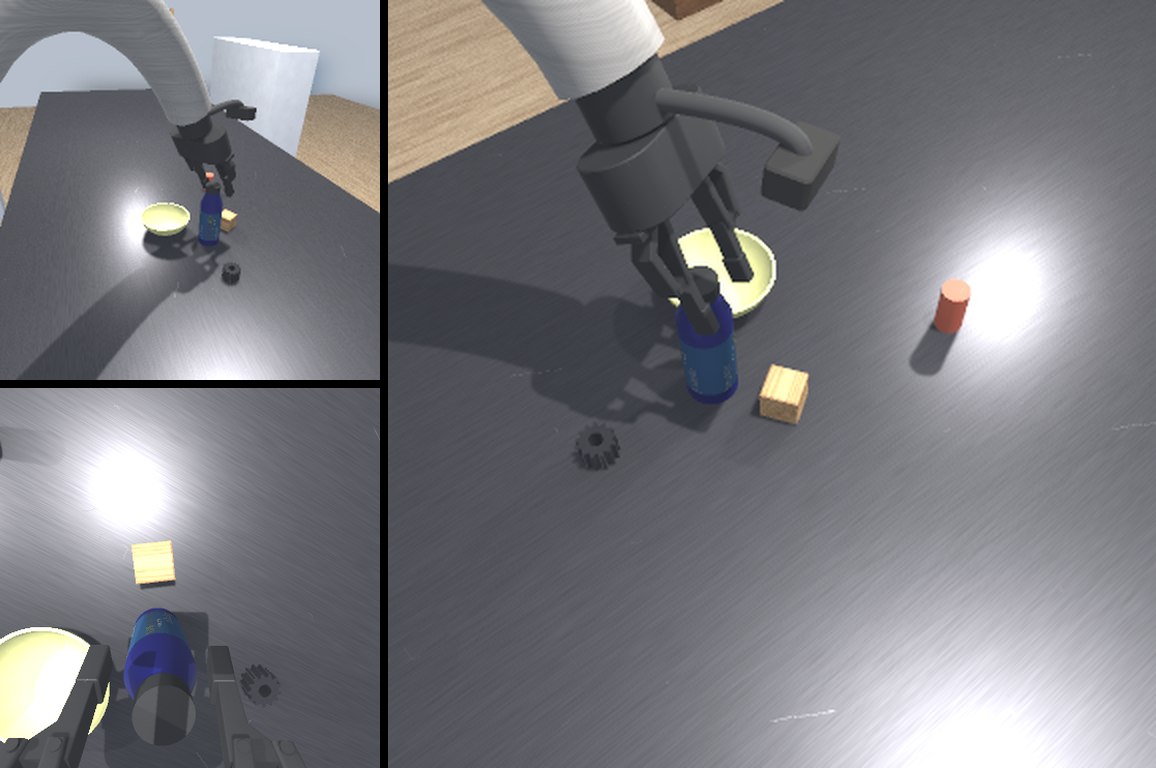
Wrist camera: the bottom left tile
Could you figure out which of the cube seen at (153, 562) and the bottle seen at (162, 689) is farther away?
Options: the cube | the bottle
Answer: the cube
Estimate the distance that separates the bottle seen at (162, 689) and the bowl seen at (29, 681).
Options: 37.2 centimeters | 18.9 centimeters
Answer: 18.9 centimeters
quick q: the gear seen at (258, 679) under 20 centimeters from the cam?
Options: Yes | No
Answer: No
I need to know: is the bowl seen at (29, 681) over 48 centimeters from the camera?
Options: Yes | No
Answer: No
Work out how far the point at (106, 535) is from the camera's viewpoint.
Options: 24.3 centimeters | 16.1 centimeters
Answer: 24.3 centimeters
